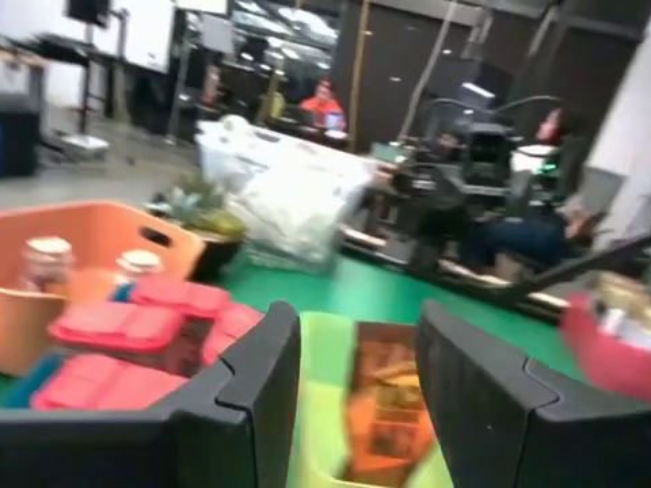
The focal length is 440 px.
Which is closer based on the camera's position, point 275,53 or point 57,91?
point 275,53

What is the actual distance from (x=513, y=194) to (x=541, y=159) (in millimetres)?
55

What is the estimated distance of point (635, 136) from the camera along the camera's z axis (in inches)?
129.74

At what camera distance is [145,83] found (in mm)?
4017

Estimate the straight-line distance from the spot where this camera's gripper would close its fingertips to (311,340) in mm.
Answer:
261

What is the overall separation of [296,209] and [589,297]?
439 millimetres

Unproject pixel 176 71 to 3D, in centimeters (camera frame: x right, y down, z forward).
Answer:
(-127.1, -147.8, 372.2)

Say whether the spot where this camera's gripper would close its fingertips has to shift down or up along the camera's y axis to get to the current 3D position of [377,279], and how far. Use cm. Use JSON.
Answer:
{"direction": "down", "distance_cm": 3.1}

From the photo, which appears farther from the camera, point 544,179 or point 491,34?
point 491,34

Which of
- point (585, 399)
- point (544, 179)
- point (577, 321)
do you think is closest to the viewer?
point (585, 399)

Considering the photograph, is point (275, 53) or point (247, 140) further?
point (275, 53)

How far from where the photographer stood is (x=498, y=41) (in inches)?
123.42

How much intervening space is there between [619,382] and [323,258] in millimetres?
398

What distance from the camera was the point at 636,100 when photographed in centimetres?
326.8

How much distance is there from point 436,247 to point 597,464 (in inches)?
27.86

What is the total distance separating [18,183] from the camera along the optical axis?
3.10m

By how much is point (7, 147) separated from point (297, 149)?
11.731 feet

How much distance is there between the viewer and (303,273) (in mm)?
591

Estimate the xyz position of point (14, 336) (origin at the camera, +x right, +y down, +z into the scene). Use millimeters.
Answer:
(-215, 64, 295)

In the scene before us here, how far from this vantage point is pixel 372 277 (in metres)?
0.63

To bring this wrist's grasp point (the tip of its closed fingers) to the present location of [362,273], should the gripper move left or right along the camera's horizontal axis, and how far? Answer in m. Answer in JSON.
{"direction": "right", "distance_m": 0.046}

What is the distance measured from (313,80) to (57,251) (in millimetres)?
3400

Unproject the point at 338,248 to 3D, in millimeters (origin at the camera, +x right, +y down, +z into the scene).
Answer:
(19, 7, 665)

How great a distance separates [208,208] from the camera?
53.0 centimetres

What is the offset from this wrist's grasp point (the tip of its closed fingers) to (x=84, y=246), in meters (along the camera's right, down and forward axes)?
(-0.264, -0.018, 0.349)

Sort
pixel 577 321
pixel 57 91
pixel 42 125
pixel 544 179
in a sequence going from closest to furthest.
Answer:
pixel 544 179 → pixel 577 321 → pixel 42 125 → pixel 57 91

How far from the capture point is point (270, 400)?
0.07m
